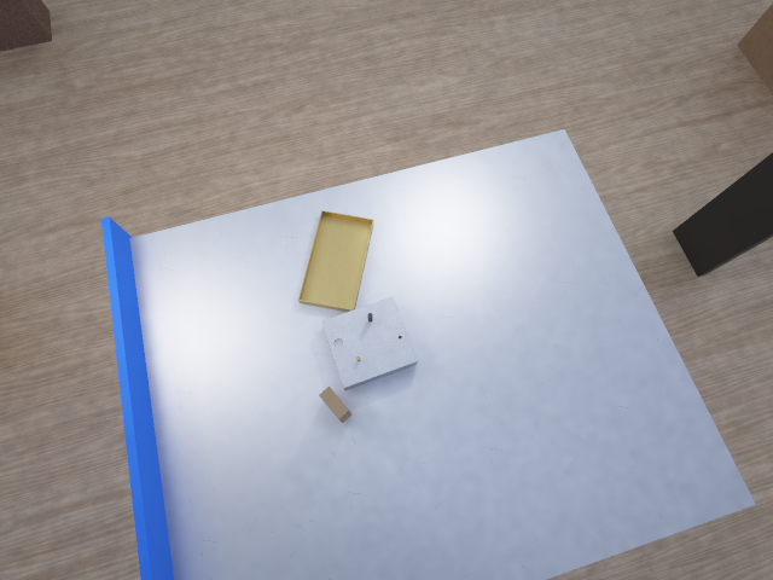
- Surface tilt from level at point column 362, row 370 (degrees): 0
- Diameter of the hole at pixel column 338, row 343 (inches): 0.9
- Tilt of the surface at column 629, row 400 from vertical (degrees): 90
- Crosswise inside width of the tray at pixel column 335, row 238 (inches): 5.5
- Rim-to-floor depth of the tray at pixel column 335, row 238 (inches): 0.9
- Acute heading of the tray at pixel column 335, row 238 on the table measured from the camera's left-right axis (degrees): 79
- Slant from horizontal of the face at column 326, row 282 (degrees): 0
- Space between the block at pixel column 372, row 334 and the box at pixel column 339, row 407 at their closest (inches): 0.9
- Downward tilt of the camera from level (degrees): 70
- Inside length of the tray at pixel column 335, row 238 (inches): 10.2
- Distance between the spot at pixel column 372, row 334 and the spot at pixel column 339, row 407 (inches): 8.0
